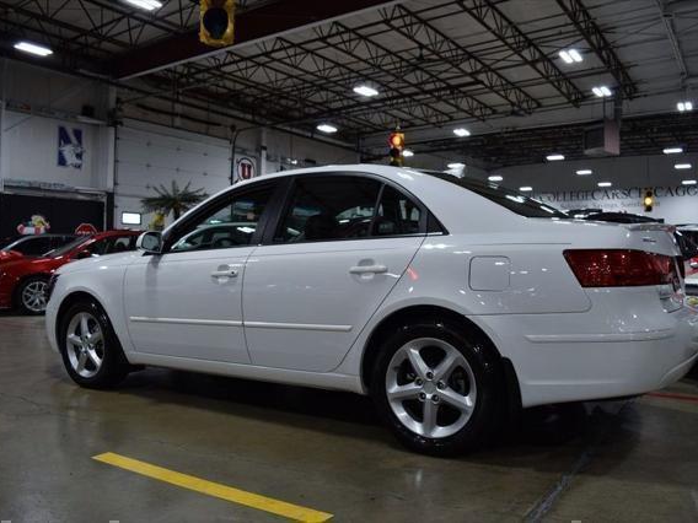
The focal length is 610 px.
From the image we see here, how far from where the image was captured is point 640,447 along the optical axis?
10.2 feet

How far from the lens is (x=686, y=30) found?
15.5m

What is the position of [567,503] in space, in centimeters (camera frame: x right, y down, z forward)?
(86, 96, 239)

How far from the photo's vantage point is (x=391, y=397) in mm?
3023

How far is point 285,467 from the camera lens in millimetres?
2868

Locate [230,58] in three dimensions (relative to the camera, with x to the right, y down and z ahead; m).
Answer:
(-3.58, -6.14, 18.51)

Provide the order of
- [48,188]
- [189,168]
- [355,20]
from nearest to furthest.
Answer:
[355,20]
[48,188]
[189,168]

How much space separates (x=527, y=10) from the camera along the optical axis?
14858 mm

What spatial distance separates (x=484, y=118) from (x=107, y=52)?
1416 cm

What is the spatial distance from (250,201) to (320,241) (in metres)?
0.75

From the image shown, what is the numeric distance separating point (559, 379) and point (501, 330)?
32 centimetres

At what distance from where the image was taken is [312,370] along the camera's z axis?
10.8 feet

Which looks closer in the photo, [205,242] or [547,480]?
[547,480]

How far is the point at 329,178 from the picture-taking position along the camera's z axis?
11.6 ft

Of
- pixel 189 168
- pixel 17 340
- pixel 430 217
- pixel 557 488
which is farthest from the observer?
pixel 189 168

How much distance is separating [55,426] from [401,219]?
2.33 metres

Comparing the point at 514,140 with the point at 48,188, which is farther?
the point at 514,140

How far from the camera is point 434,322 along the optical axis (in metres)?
2.91

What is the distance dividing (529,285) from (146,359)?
2.68 metres

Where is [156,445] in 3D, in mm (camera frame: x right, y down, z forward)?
(-1009, 965, 3229)

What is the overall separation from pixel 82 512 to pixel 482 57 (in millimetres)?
18166

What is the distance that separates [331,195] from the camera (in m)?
3.50

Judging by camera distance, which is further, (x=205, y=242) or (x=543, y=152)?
(x=543, y=152)
